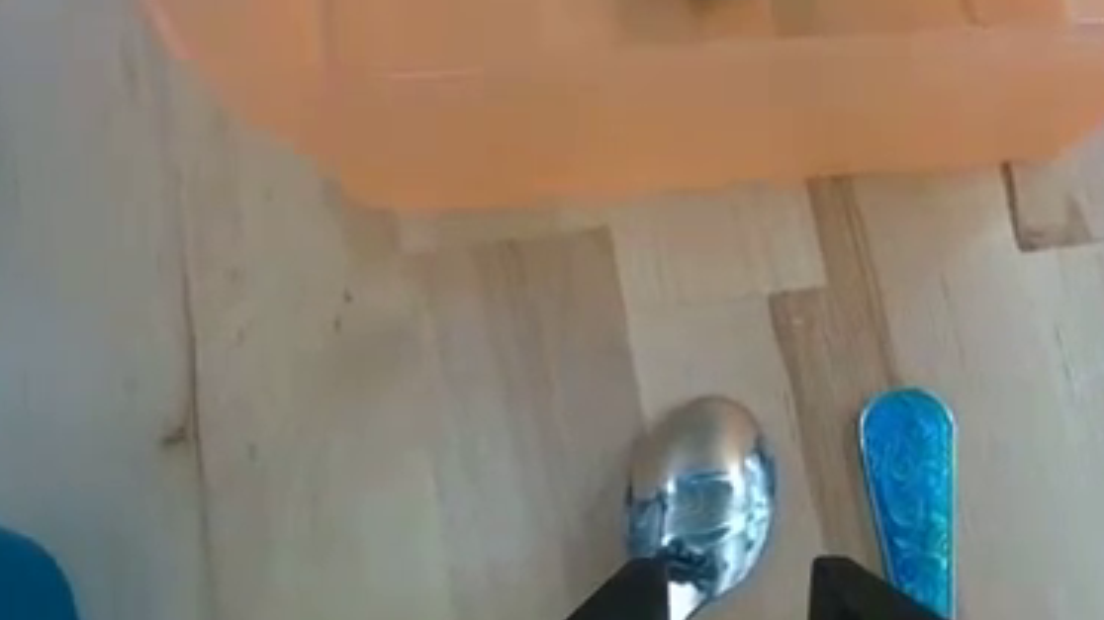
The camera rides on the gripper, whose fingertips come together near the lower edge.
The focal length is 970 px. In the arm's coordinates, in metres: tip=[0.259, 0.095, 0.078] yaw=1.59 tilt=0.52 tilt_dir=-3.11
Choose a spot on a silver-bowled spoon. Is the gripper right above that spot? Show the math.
Silver-bowled spoon: pixel (704, 479)
Where the gripper would land: (725, 604)
Error right in the picture ≈ -0.005 m
Error up in the picture ≈ 0.025 m
Picture right, in the arm's axes = (cos(yaw), sin(yaw)) = (cos(1.59), sin(1.59)) = (-0.019, 1.000)
Picture up, in the arm's axes = (-sin(yaw), cos(yaw)) = (-1.000, -0.019)
Move = error right * picture right + error up * picture up = -0.005 * (-0.019, 1.000) + 0.025 * (-1.000, -0.019) = (-0.025, -0.005) m
Target = tip + move = (0.259, 0.095) + (-0.025, -0.005) = (0.234, 0.090) m
Length of the move = sqrt((-0.025)^2 + (-0.005)^2) = 0.025 m
Lined up (within 0.02 m)? 0.025 >= 0.02, so no
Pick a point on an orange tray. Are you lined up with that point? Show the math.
Orange tray: pixel (592, 78)
Where the gripper would land: (725, 604)
Error right in the picture ≈ -0.023 m
Error up in the picture ≈ 0.076 m
Picture right, in the arm's axes = (cos(yaw), sin(yaw)) = (cos(1.59), sin(1.59)) = (-0.019, 1.000)
Picture up, in the arm's axes = (-sin(yaw), cos(yaw)) = (-1.000, -0.019)
Move = error right * picture right + error up * picture up = -0.023 * (-0.019, 1.000) + 0.076 * (-1.000, -0.019) = (-0.076, -0.024) m
Target = tip + move = (0.259, 0.095) + (-0.076, -0.024) = (0.183, 0.071) m
Length of the move = sqrt((-0.076)^2 + (-0.024)^2) = 0.080 m
Lined up (within 0.02 m)? 0.080 >= 0.02, so no
